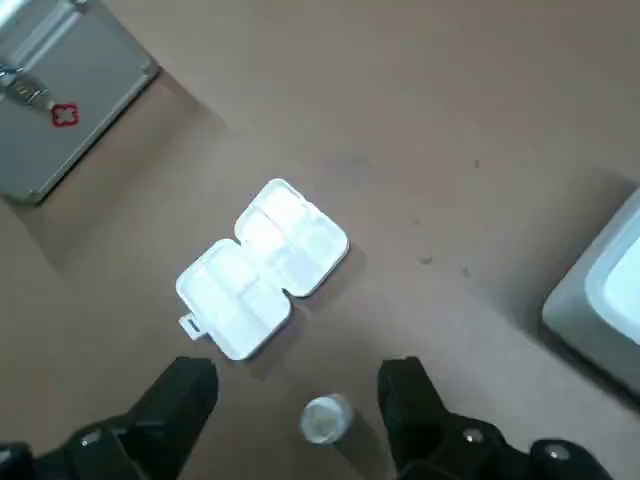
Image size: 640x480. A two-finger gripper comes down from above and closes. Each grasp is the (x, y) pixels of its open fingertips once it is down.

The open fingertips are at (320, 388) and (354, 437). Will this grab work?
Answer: Yes

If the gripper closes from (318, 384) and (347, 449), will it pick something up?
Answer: Yes

